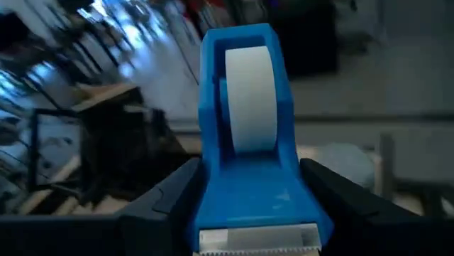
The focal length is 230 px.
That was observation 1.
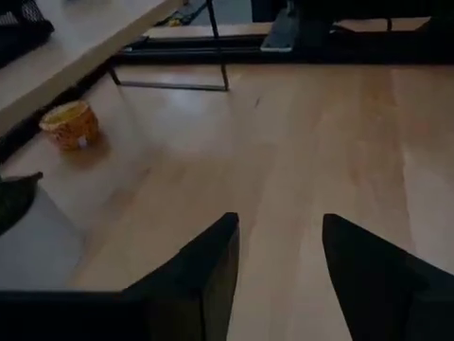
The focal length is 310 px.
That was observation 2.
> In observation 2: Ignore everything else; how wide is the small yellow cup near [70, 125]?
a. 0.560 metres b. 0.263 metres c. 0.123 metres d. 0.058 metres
d
